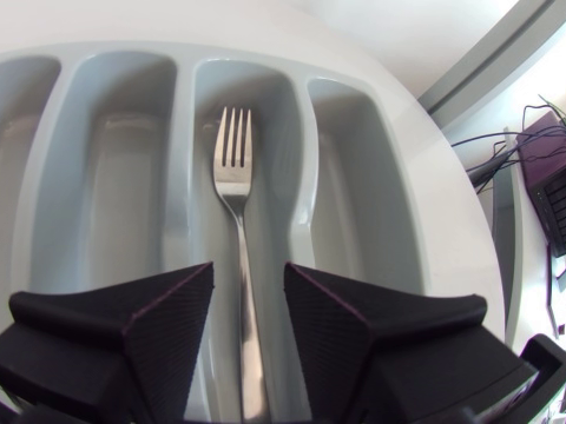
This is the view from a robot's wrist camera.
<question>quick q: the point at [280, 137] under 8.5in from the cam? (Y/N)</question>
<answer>Y</answer>
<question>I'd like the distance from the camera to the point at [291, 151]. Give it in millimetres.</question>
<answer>143mm</answer>
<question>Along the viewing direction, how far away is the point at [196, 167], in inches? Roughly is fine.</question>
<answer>6in</answer>
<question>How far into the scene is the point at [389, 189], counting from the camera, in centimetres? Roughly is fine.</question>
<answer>16cm</answer>
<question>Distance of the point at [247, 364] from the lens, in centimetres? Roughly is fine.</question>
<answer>13cm</answer>
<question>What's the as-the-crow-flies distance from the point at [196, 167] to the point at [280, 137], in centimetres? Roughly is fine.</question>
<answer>6cm</answer>
